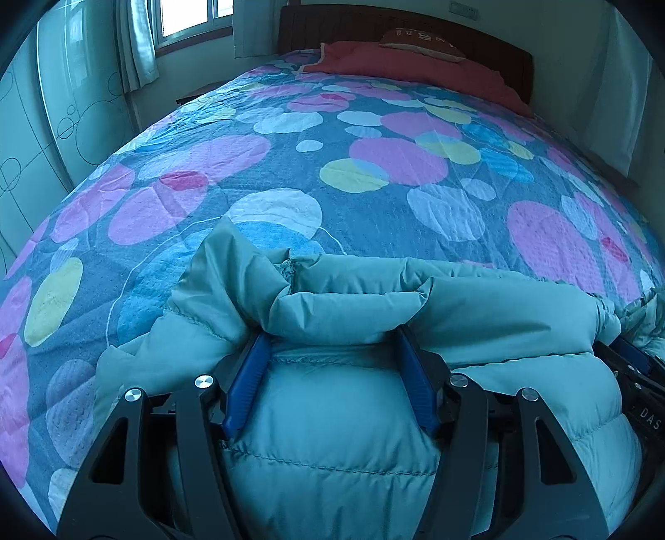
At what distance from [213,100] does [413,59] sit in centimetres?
76.6

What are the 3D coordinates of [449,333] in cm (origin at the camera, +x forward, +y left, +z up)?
(10.7, -5.4, -3.0)

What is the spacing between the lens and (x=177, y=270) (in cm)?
15.3

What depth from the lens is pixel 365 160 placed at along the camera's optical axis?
0.262m

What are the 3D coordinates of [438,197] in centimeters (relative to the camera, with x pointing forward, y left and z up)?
(22.4, -10.1, 6.8)

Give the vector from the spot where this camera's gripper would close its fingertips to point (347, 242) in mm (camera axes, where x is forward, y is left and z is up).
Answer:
(48, -10, 53)

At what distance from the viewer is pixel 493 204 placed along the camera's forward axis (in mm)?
224

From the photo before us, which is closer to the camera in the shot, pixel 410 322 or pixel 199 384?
pixel 199 384

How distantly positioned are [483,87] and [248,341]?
1172mm

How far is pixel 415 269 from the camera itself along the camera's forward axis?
0.115 m

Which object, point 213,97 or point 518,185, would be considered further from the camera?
point 213,97

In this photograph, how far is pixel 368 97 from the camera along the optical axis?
0.473m

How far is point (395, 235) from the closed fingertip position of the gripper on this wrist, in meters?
0.093

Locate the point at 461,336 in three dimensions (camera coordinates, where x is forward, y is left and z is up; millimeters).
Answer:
(106, -60, -32)

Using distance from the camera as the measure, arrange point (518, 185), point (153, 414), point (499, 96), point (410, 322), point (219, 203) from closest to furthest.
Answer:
1. point (153, 414)
2. point (410, 322)
3. point (219, 203)
4. point (518, 185)
5. point (499, 96)

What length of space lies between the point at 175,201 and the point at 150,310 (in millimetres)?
128

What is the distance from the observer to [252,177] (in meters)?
0.234

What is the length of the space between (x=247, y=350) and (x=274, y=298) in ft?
0.079

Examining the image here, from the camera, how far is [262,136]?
31.0 cm

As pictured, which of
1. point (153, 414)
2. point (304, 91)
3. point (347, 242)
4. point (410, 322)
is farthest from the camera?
point (304, 91)

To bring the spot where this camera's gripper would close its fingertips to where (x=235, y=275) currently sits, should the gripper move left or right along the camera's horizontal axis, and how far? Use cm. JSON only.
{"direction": "left", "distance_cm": 4.2}

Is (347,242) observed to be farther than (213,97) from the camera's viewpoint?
No

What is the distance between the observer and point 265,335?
0.106 metres

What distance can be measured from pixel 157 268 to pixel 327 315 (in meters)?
0.135

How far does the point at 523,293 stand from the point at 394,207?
0.431 feet

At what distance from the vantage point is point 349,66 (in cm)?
75.9

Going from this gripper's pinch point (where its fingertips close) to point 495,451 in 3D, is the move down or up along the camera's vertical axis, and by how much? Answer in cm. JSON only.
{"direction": "down", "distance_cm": 2.3}
